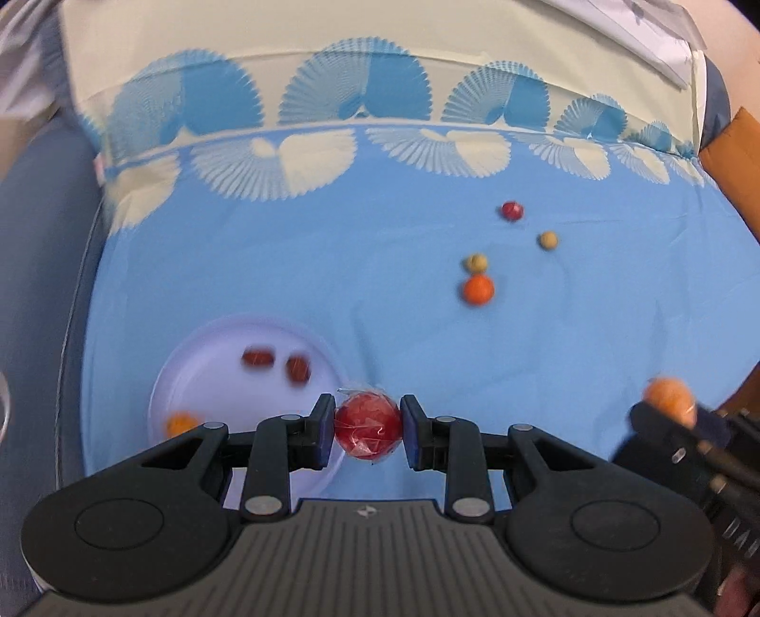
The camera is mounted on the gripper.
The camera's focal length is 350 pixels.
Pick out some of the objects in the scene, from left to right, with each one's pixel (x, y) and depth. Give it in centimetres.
1. purple plate: [205, 377], 33.2 cm
2. brown date: [255, 358], 34.0 cm
3. brown date: [298, 367], 33.7 cm
4. small yellow-green fruit: [476, 263], 42.4 cm
5. small red ball: [512, 211], 48.0 cm
6. small yellow-green fruit: [548, 240], 46.7 cm

